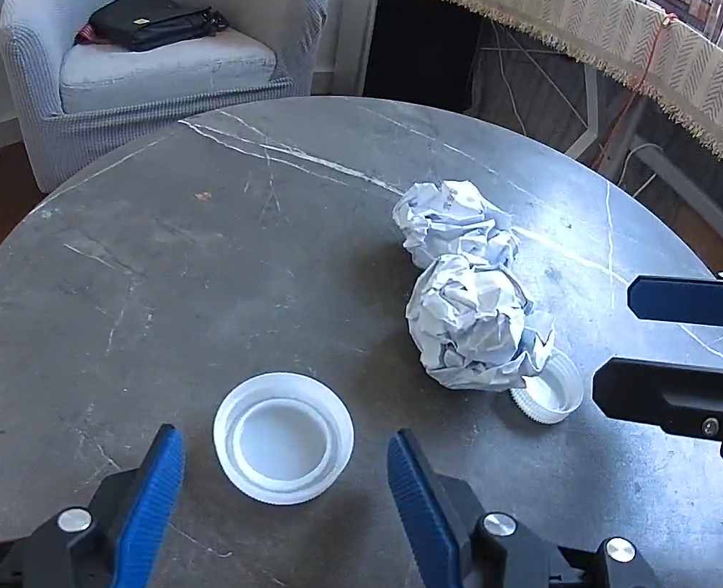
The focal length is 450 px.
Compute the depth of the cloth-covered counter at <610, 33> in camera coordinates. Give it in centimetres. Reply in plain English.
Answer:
The camera is separated from the cloth-covered counter at <610, 33> by 66.2 cm.
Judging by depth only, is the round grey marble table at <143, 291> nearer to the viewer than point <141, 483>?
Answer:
no
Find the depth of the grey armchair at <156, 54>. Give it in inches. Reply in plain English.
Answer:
Measured from the camera, the grey armchair at <156, 54> is 31.6 in away.
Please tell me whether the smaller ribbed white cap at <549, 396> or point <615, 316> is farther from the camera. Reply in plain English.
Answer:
Between the smaller ribbed white cap at <549, 396> and point <615, 316>, the one lying at greater depth is point <615, 316>.
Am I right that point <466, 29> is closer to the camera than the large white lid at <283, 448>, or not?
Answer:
no
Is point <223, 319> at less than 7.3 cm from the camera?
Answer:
no
